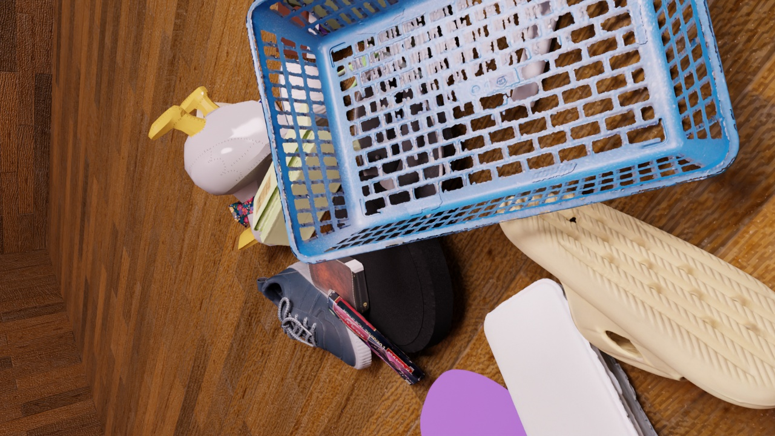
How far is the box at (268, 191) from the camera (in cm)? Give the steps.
Opposite edges: (325, 130), (268, 245)
Physical size across the view ~ 16.7 cm
Apparent size = sqrt((325 - 268)**2 + (245 - 130)**2) = 128 px
Focal length ~ 560 px
Depth = focal length * physical size / apparent size = 560 * 16.7 / 128 = 73.1 cm
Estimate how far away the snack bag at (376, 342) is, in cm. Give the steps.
Opposite edges: (328, 298), (419, 381)
Physical size across the view ~ 15.6 cm
Apparent size = sqrt((419 - 328)**2 + (381 - 298)**2) = 123 px
Depth = focal length * physical size / apparent size = 560 * 15.6 / 123 = 71.0 cm
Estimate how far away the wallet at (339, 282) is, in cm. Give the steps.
Opposite edges: (312, 281), (366, 281)
Physical size across the view ~ 7.2 cm
Apparent size = 366 - 312 = 54 px
Depth = focal length * physical size / apparent size = 560 * 7.2 / 54 = 74.7 cm
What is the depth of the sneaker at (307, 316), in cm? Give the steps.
Opposite edges: (284, 269), (359, 369)
Physical size across the view ~ 18.2 cm
Apparent size = sqrt((359 - 284)**2 + (369 - 269)**2) = 125 px
Depth = focal length * physical size / apparent size = 560 * 18.2 / 125 = 81.5 cm
